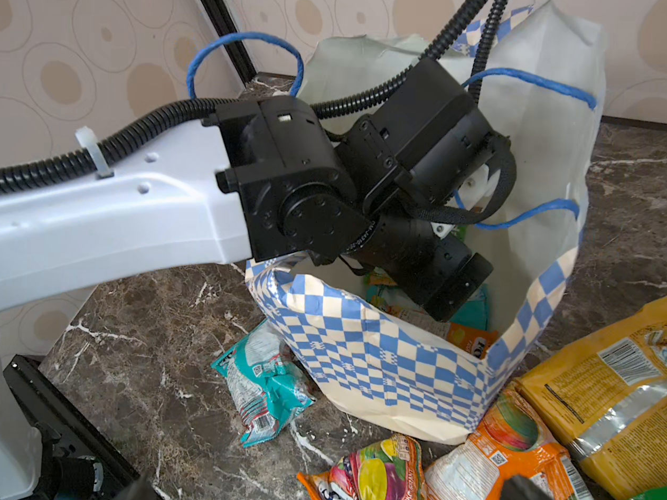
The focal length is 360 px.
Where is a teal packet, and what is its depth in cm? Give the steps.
Position in the image: (269, 385)
Opposite edges: (234, 344), (284, 426)
Apparent span = sqrt((284 - 234)^2 + (426 - 344)^2) = 96 px
Physical span ≈ 11.7 cm
Depth = focal length * physical span / apparent span = 360 * 11.7 / 96 = 43.9 cm
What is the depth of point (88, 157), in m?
0.169
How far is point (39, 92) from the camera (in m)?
0.554
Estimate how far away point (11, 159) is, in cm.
55.1
